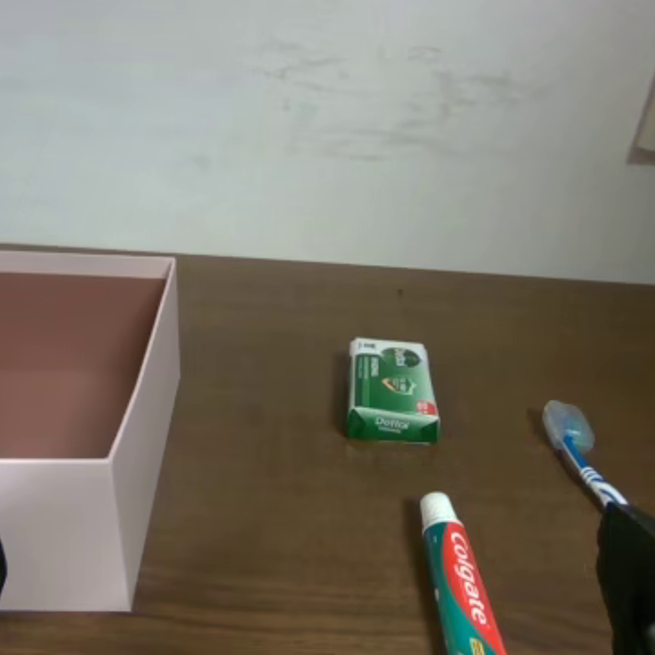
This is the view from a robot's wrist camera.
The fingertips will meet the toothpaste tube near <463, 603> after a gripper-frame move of 3.0 inches right, 5.8 inches down and 4.4 inches forward.
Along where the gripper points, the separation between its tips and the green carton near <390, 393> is 10.1 inches.
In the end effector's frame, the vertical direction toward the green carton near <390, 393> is down.
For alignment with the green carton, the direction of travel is right.
